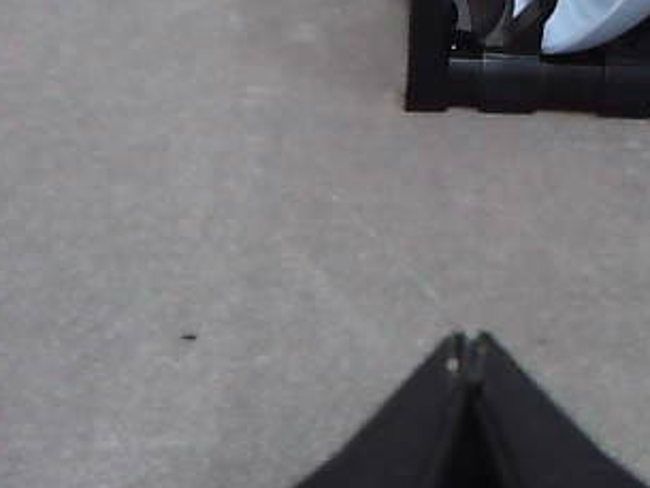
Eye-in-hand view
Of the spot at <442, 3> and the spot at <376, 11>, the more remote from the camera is the spot at <376, 11>.
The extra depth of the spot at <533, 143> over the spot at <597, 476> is 274 millimeters.
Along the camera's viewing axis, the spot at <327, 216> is 328 millimeters out.
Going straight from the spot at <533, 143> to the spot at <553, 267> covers 71 millimeters.
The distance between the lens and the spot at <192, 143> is 358 millimeters.
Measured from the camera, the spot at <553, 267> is 309 millimeters away.
